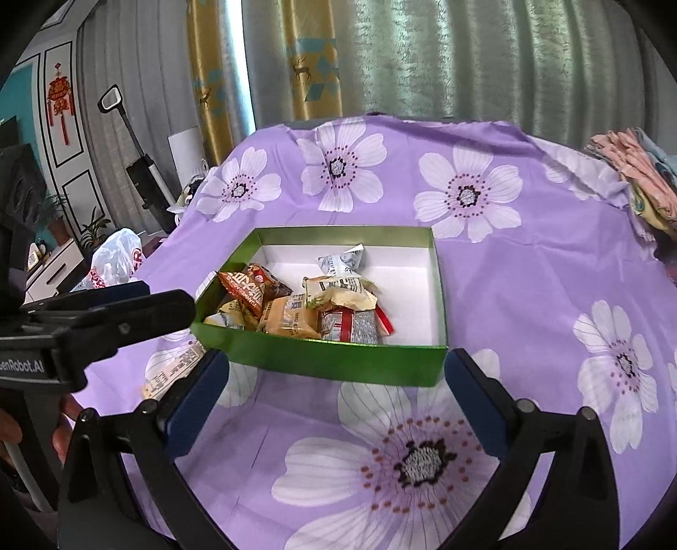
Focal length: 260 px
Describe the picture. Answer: A gripper faces an open green box holding several wrapped packets, set on a purple cloth with white flowers, with curtains behind it.
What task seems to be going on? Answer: Someone seems to be using hand-held grippers to move small wrapped packets into or out of a box.
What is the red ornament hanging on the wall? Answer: It looks like a red hanging decoration with tassels.
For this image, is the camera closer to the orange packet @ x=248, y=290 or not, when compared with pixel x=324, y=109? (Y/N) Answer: Y.
